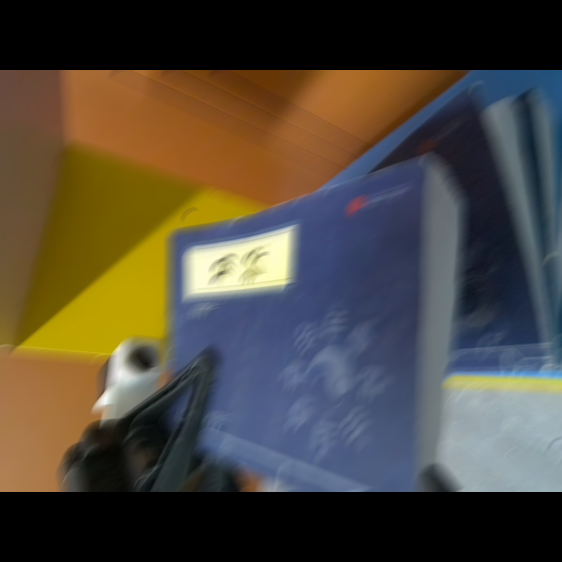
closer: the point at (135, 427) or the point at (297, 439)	the point at (297, 439)
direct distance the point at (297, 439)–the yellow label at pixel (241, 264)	3.8 inches
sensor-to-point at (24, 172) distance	10.4 inches
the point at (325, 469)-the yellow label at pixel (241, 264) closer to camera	the point at (325, 469)
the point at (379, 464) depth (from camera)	5.0 inches
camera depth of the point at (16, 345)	13.5 inches
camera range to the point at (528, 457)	11.1 inches
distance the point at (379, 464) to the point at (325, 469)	1.0 inches
